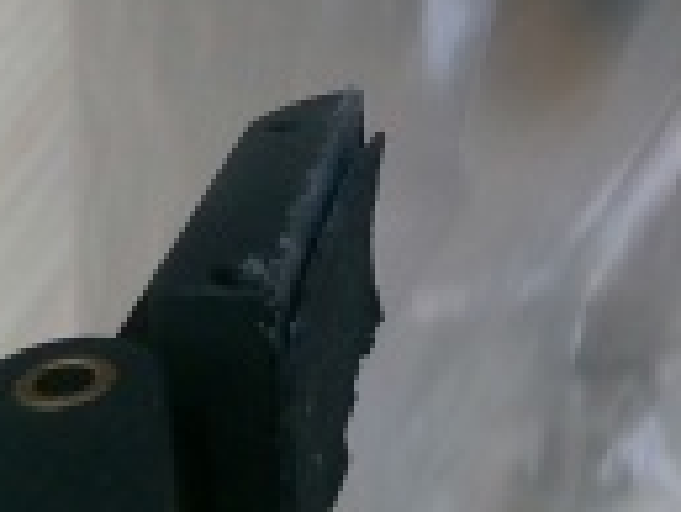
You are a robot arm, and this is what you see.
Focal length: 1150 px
What's the distance to pixel (2, 81) from the camera position? In inches, please.
10.6 inches
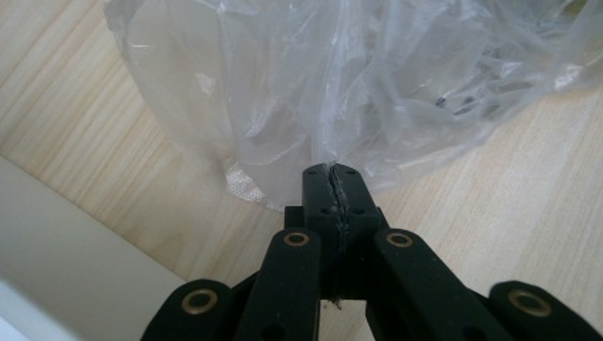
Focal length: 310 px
What's the distance to pixel (0, 100) from the camera position? In inches, please.
6.5 inches
